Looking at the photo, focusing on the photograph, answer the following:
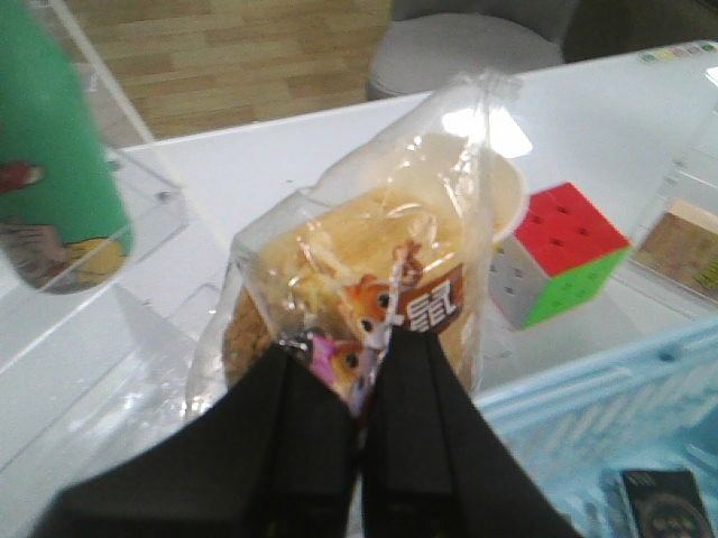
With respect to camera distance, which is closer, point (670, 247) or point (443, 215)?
point (443, 215)

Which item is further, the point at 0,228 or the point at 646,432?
the point at 646,432

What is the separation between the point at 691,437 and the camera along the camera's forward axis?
1.498 feet

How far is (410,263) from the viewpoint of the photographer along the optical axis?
0.387 feet

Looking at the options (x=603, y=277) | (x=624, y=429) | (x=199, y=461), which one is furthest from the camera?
(x=603, y=277)

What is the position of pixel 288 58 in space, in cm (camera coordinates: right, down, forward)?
(-31.4, -82.1, 244.5)

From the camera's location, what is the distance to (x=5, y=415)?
460mm

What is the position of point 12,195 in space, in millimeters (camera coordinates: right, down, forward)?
(-154, -22, 246)

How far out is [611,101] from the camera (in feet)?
2.528

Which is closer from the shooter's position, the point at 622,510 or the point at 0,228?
the point at 0,228

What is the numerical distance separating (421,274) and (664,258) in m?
0.519

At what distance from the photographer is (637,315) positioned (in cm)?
54.9

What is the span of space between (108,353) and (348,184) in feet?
1.441

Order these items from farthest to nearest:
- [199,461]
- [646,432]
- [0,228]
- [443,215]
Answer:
1. [646,432]
2. [0,228]
3. [443,215]
4. [199,461]

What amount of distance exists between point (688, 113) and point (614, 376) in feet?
1.983

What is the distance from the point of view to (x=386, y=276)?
0.110 metres

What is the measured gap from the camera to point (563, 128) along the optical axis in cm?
73.0

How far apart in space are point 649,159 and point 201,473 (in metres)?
0.748

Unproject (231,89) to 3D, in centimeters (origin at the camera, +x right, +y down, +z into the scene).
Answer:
(-53.1, -64.3, 228.8)

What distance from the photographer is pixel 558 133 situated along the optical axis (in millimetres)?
723

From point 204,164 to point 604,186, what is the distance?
479 millimetres

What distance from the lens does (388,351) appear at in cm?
10.3

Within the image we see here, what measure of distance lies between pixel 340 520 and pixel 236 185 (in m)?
0.594
